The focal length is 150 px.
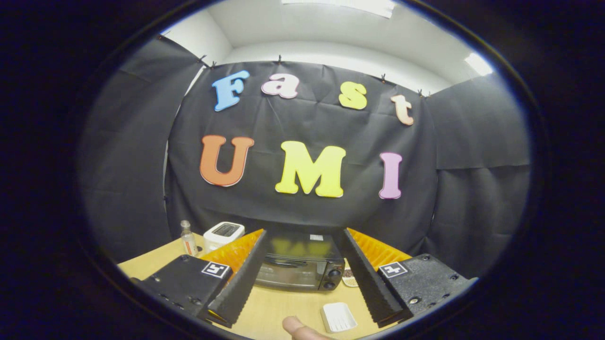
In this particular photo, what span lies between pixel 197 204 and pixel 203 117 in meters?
0.602

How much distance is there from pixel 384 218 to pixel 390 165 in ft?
1.173

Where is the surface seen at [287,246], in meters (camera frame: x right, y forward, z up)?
(-0.064, 0.436, -0.274)

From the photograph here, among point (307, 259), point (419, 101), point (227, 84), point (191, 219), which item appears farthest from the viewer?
point (419, 101)

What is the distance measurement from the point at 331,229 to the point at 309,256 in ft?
1.261

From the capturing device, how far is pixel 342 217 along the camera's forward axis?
0.752 m

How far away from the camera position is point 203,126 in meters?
0.717

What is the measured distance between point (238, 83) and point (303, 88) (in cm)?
44.5

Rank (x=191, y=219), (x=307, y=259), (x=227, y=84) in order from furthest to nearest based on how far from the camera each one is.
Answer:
(x=227, y=84), (x=191, y=219), (x=307, y=259)

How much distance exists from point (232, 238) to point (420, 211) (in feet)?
3.548

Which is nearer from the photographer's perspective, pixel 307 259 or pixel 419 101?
pixel 307 259

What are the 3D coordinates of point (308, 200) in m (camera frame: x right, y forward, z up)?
(0.010, 0.758, -0.163)

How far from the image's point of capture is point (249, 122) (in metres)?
0.765

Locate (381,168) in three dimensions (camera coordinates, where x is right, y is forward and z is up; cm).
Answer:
(42.0, 78.9, 2.3)

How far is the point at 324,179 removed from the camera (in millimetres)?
778

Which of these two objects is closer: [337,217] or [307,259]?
[307,259]

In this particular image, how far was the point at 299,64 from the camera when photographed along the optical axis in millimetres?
830

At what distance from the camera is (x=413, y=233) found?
2.486ft

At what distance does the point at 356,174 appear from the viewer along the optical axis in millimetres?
789

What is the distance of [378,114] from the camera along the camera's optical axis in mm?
839

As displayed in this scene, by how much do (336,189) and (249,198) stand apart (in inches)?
17.70

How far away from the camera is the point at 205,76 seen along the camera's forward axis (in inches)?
28.65

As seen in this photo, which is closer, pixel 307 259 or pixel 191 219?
pixel 307 259
